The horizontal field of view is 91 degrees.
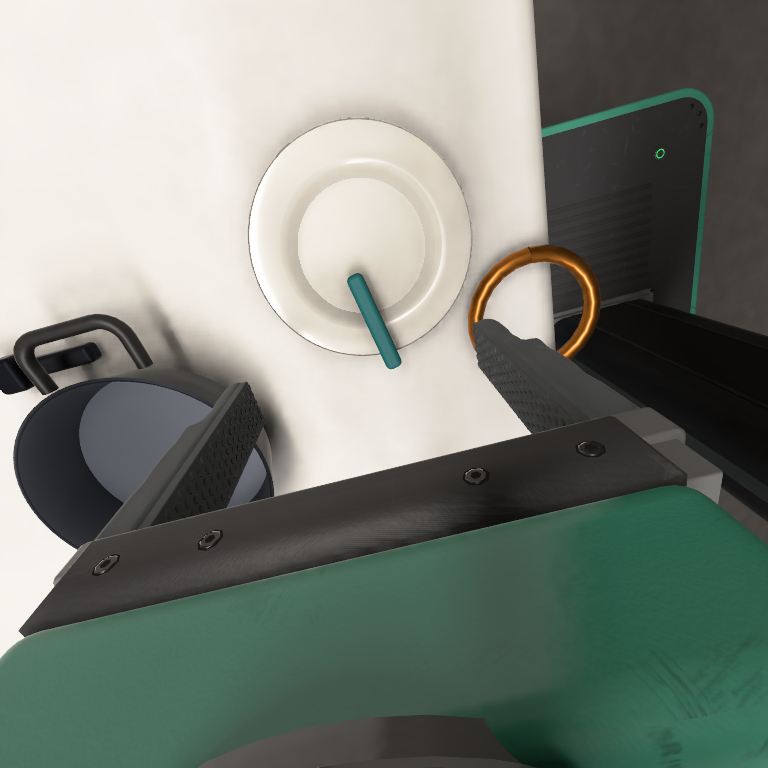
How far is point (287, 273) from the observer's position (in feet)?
0.848

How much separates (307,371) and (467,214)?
0.537ft

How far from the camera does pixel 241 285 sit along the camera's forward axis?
0.272 m

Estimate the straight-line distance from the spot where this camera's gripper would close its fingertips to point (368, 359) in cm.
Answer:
11.6

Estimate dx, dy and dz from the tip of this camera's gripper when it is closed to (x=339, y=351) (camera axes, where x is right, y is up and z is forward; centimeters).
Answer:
(-2.4, 1.9, 9.6)

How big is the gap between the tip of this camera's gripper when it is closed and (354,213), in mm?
129

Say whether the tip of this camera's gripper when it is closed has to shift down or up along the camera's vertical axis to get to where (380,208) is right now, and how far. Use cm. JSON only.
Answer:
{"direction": "up", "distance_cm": 11.3}

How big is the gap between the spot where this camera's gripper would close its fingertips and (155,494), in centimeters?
10.2

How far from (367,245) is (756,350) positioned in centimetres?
61.3

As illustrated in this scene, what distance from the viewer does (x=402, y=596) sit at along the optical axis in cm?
5.0

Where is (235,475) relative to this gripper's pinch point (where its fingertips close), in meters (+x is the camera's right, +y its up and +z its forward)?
(-0.049, -0.041, -0.038)

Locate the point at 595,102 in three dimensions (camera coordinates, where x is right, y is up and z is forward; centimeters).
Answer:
(50.5, 67.2, 89.9)

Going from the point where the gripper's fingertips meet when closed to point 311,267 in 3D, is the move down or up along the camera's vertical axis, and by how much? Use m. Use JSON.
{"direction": "up", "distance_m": 0.077}

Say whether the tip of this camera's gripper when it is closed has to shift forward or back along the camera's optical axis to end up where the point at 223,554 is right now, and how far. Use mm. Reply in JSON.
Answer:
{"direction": "back", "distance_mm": 120}

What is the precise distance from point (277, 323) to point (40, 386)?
160 mm

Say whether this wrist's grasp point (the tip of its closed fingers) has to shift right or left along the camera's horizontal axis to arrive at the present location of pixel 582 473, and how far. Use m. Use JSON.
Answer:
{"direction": "right", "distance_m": 0.042}

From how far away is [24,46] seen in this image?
21.2cm

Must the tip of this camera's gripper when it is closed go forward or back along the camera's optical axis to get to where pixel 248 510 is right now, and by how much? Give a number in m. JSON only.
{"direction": "back", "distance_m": 0.110}

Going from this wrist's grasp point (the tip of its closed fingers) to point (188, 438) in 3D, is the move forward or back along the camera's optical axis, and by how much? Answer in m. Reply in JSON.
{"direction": "back", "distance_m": 0.047}

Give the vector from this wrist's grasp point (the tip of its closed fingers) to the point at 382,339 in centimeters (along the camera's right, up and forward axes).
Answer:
(0.8, 2.7, 8.1)
